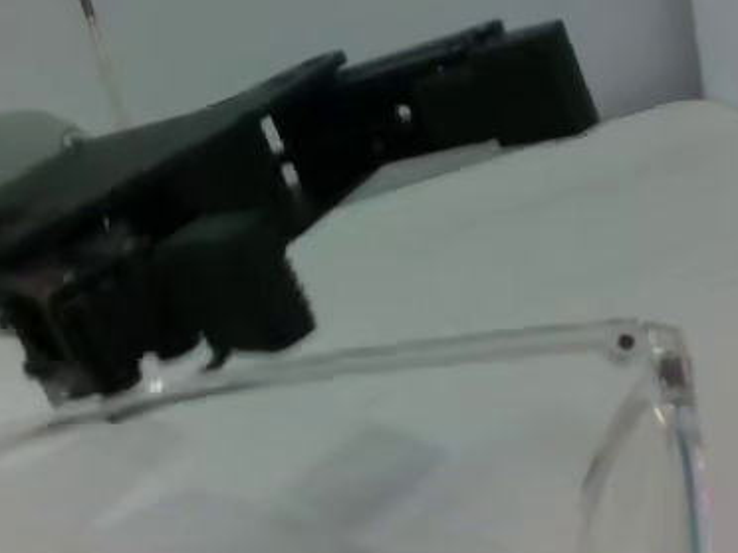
From this vantage point, how far off is the lens located at (651, 490) in inches? Number only.
Answer: 18.4
Camera distance of the spot at pixel (145, 526) in inches? Number only.
Answer: 19.7
i need the depth for the spot at pixel (423, 209)
(Unit: inches) Number only.
Answer: 29.7
